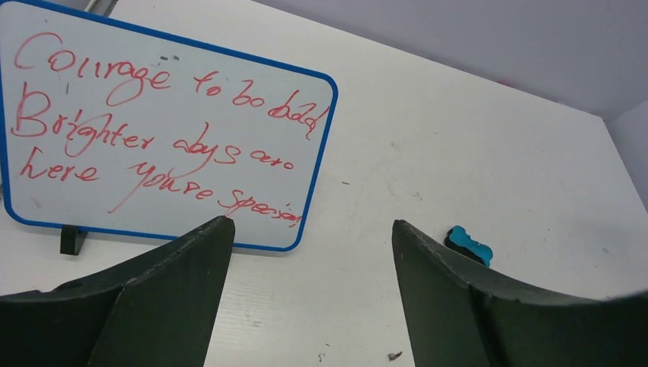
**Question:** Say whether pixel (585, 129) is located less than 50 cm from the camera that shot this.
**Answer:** no

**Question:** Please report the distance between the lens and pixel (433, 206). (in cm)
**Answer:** Pixel (433, 206) sits about 53.2 cm away.

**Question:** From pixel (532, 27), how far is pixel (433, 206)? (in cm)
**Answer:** My estimate is 44.8 cm.

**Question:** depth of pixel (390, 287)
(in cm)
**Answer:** About 44.6 cm from the camera.

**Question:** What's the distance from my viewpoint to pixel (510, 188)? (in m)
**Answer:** The camera is 0.607 m from pixel (510, 188).

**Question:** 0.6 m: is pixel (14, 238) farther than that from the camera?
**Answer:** no

